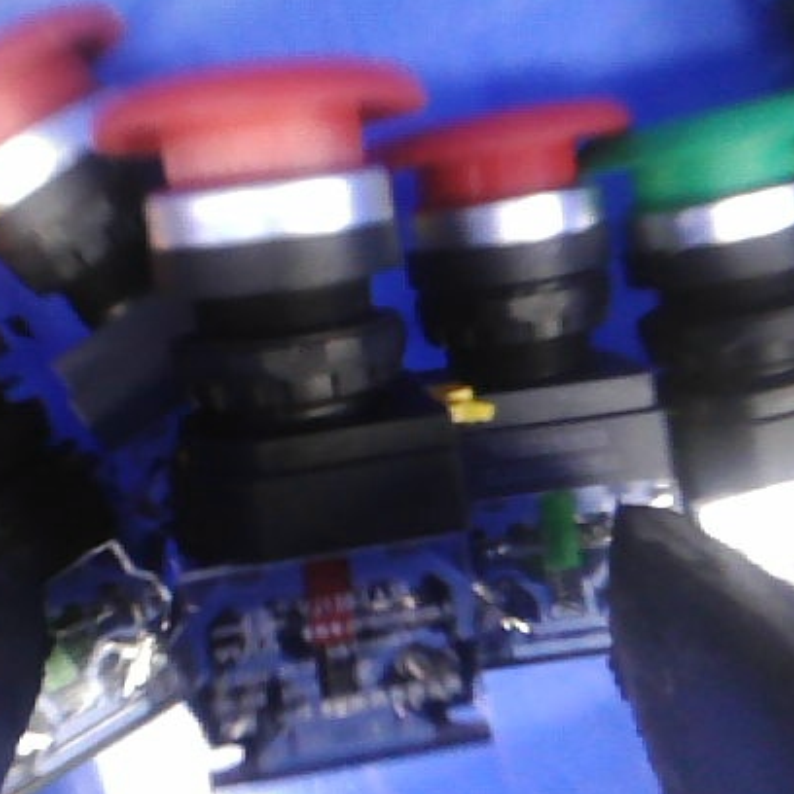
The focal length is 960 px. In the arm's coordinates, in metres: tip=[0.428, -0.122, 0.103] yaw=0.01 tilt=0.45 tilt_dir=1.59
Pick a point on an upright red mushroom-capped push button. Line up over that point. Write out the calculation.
Upright red mushroom-capped push button: at (257, 137)
Going straight down, the gripper lands at: (313, 631)
Error right in the picture ≈ -0.007 m
Error up in the picture ≈ 0.054 m
Picture right, in the arm's axes = (cos(yaw), sin(yaw)) = (cos(0.01), sin(0.01)) = (1.000, 0.010)
Picture up, in the arm's axes = (-sin(yaw), cos(yaw)) = (-0.010, 1.000)
Move = error right × picture right + error up × picture up = -0.007 × (1.000, 0.010) + 0.054 × (-0.010, 1.000) = (-0.008, 0.054) m
Target = tip + move = (0.428, -0.122) + (-0.008, 0.054) = (0.420, -0.068) m
Length of the move = √((-0.008)² + 0.054²) = 0.055 m
Already lined up (within 0.02 m)? 0.055 ≥ 0.02, so no
